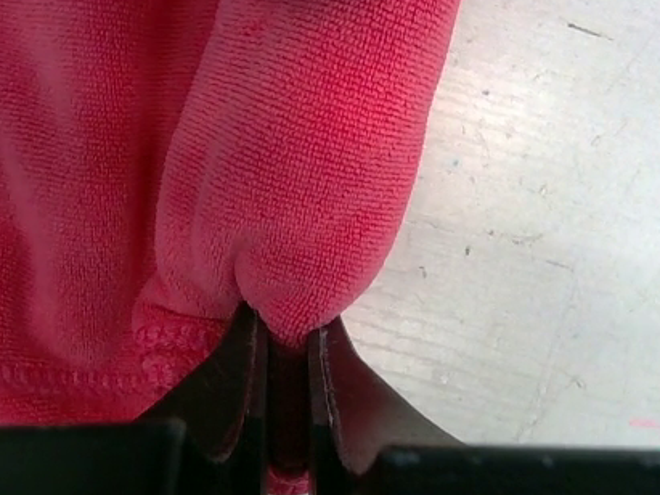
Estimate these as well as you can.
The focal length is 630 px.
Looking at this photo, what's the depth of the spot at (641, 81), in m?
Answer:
0.177 metres
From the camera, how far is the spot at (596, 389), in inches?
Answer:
7.5 inches
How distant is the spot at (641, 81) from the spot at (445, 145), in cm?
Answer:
5.8 centimetres
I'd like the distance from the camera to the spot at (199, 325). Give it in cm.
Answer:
14.7 centimetres
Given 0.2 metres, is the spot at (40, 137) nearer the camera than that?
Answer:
Yes
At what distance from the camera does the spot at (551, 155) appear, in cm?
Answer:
17.6 centimetres
